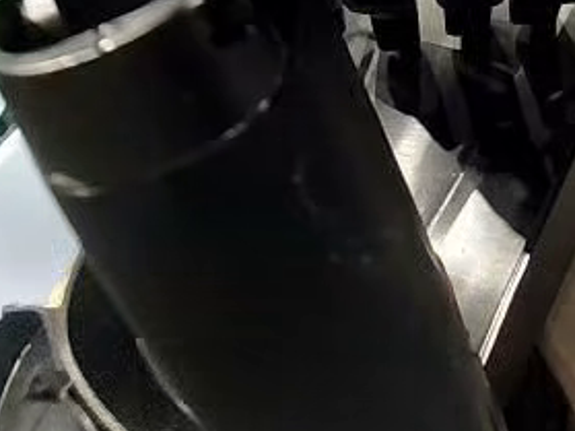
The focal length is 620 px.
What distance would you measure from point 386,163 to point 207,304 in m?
0.023

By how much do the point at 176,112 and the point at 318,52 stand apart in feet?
0.047

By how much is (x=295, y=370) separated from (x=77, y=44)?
0.130 feet

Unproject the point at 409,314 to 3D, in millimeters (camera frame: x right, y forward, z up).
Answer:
(14, 71, -11)

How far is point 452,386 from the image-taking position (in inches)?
3.10

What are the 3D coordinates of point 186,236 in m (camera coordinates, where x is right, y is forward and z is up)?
(-0.009, 0.061, -0.002)

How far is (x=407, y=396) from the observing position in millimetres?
76

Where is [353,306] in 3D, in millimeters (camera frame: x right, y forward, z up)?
(7, 67, -10)

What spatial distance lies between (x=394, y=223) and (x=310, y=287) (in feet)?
0.037

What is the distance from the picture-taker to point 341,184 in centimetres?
6.1

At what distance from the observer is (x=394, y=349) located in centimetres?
7.2

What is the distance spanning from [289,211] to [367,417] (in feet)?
0.102

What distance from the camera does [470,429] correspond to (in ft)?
0.271

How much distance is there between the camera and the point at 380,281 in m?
0.067

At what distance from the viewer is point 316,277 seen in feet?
0.212

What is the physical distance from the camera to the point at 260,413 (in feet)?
0.247

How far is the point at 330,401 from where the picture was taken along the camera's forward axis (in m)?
0.074
